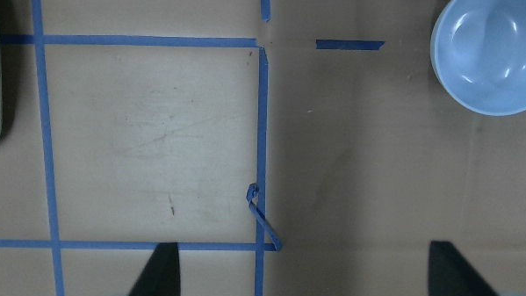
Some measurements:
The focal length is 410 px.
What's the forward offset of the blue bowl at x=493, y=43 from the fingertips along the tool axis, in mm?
Approximately 285mm.
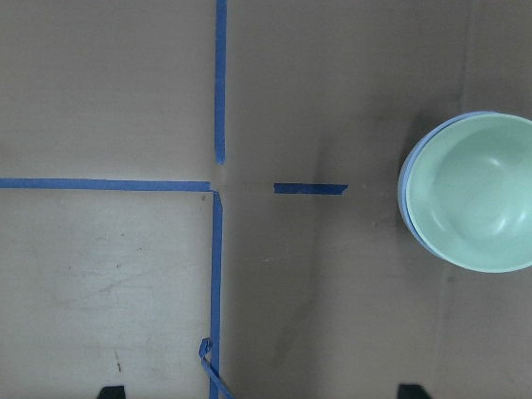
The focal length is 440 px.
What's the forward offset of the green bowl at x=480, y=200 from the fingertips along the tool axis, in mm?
Approximately 285mm.
